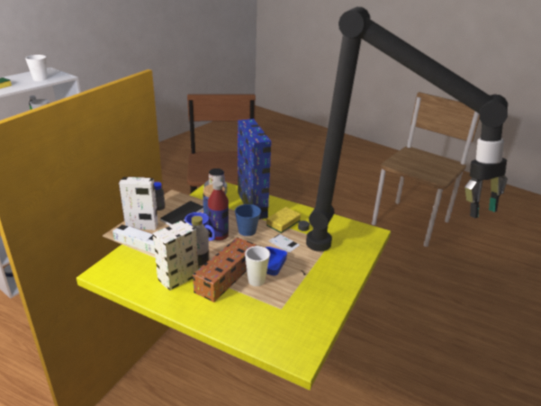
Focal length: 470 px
### What's the depth to the surface at [218, 295]?
126 cm.

### How much distance separates the camera from the phone near [181, 212]?
160 cm.

### If you measured from the camera, how much farther would the surface at [85, 384] be than the box near [139, 203]?
43 cm.

### For this image, determine the depth of the surface at [175, 211].
161 cm.

### From the camera's point of view, is the surface at [158, 265] more than 220 cm away?
No.

### camera to the surface at [211, 176] distance pls
159 cm.

### Quick one: depth of the surface at [213, 164]?
295 cm.

### depth from camera for the surface at [229, 175]
283 cm.

